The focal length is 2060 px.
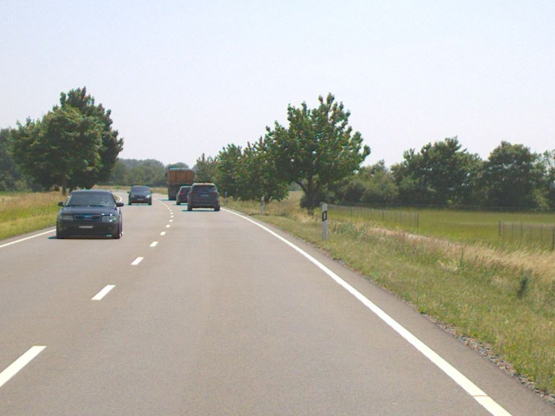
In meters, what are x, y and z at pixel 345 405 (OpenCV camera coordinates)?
(0.47, 1.35, 14.16)

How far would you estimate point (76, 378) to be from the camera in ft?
52.6

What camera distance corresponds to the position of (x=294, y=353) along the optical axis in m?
18.3

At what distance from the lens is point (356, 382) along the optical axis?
1573 cm

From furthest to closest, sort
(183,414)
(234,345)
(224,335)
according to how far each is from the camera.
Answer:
(224,335) > (234,345) > (183,414)

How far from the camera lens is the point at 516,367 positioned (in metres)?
17.5

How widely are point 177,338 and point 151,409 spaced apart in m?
5.89

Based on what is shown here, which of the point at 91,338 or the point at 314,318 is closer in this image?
the point at 91,338

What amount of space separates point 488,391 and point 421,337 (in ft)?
16.7

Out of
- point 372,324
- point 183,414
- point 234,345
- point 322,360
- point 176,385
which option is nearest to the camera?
point 183,414

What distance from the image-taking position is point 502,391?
15278 millimetres

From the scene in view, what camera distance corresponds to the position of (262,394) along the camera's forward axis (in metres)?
14.9

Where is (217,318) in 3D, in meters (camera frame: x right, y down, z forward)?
(-0.66, 1.22, 22.84)

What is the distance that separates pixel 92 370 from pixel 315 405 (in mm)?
3013

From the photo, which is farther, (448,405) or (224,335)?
(224,335)

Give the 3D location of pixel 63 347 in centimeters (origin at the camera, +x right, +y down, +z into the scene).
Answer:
(-194, 125, 1867)

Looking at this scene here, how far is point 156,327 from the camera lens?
70.4ft

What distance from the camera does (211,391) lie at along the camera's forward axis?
15.0 meters

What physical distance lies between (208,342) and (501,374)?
3.74 meters

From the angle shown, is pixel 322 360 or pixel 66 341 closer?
pixel 322 360

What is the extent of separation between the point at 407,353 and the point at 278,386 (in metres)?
3.29

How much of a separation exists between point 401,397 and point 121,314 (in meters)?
9.22

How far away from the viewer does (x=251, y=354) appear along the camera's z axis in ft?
60.0
